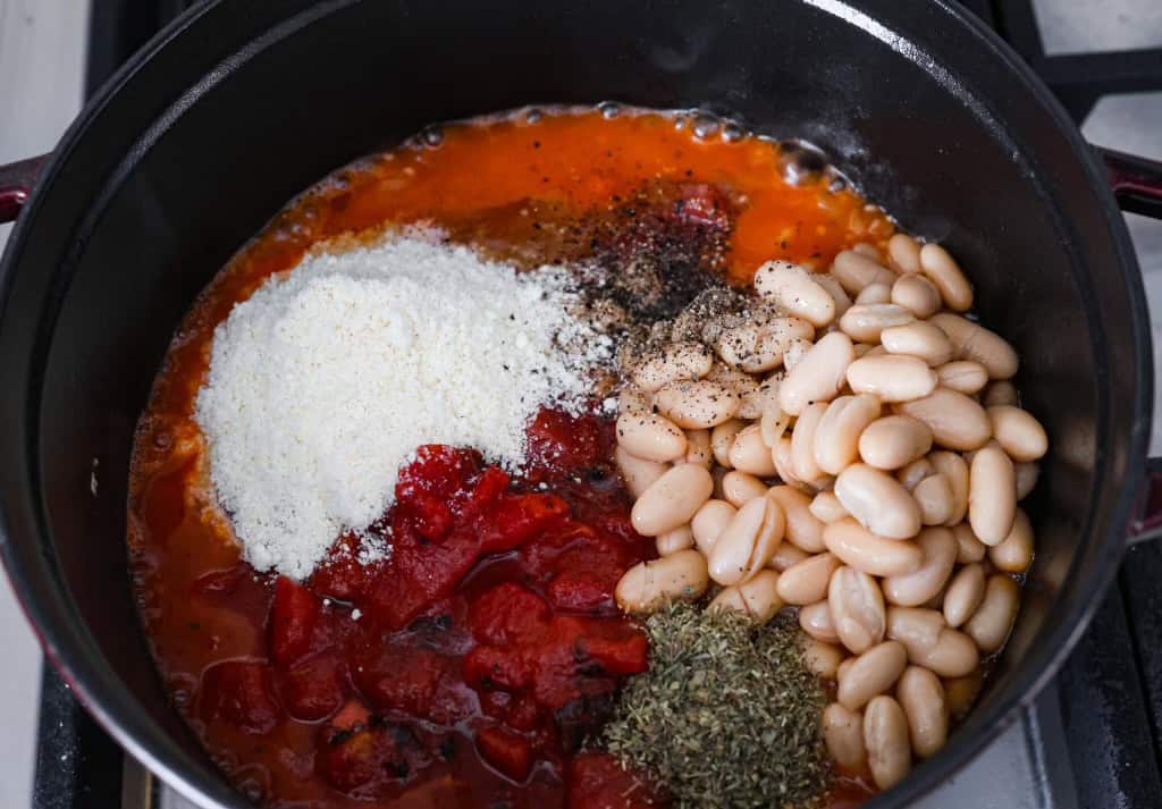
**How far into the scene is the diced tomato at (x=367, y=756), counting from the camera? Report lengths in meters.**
0.356 meters

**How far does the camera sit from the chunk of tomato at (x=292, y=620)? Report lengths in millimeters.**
370 millimeters

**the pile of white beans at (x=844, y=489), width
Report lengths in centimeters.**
9.4 centimeters

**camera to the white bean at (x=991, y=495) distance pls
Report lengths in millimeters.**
361 millimeters

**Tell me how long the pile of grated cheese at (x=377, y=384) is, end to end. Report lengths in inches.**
3.5 inches

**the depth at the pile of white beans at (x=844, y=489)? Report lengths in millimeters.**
357 millimeters

